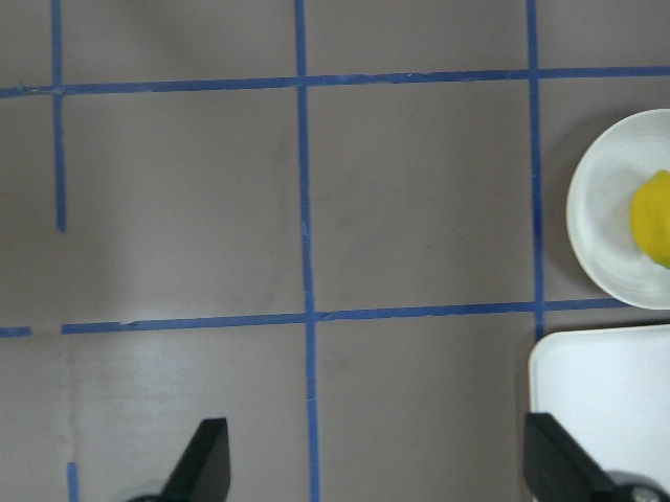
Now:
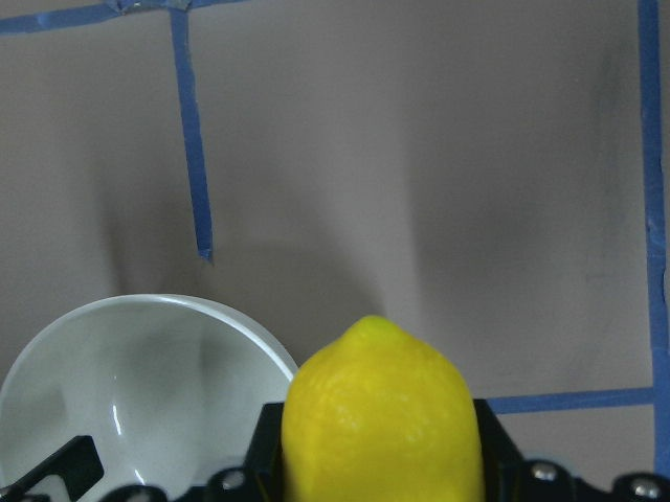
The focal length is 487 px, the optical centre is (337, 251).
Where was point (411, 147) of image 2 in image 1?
[180, 177]
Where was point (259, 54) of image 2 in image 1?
[99, 122]
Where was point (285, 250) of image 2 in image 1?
[108, 229]
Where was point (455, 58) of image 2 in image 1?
[204, 133]
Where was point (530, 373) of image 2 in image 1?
[240, 303]
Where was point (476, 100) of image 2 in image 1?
[214, 155]
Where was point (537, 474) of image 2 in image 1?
on the gripper
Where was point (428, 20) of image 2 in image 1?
[191, 113]
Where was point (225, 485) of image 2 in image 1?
on the gripper
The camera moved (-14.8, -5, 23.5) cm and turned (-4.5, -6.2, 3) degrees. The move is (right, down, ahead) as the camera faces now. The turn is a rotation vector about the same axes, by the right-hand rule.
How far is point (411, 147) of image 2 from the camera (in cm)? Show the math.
Same point in image 1: (180, 177)
Lens distortion: small
Corrected for the turn = (180, 177) rotated by (4.5, 6.2, -3) degrees = (230, 147)
Shift in x = 230 - 411 = -181 px
Pixels from centre = 230 - 337 = -107 px
Depth = (focal length * move right - pixels from centre * move ahead) / shift = (487 * (-14.8) - (-107) * 23.5) / (-181) = (-7207.6 - (-2514.5)) / (-181) = -4693.1 / (-181) = 25.9 cm
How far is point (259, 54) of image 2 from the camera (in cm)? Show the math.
Same point in image 1: (99, 122)
Lens distortion: small
Corrected for the turn = (99, 122) rotated by (4.5, 6.2, -3) degrees = (150, 98)
Shift in x = 150 - 259 = -109 px
Pixels from centre = 150 - 337 = -187 px
Depth = (focal length * move right - pixels from centre * move ahead) / shift = (487 * (-14.8) - (-187) * 23.5) / (-109) = (-7207.6 - (-4394.5)) / (-109) = -2813.1 / (-109) = 25.8 cm
